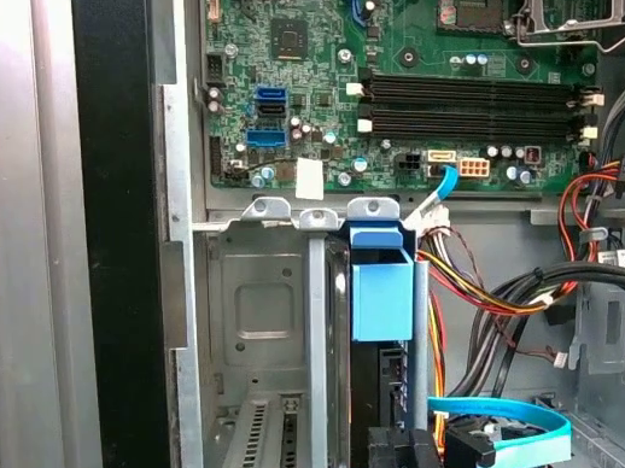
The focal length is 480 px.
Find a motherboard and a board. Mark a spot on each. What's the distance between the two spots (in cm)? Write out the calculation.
Motherboard: pixel (383, 80), depth ~ 28.7 cm
Board: pixel (275, 36), depth ~ 28.0 cm
Difference in the image plane ~ 6.8 cm
Depth difference = 28.7 - 28.0 = 0.7 cm
Straight-line distance = sqrt(difference in the image plane**2 + depth difference**2) = sqrt(6.8**2 + 0.7**2) = 6.8 cm
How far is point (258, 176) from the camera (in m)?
0.285
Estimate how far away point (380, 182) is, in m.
0.299
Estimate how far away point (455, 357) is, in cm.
33.5
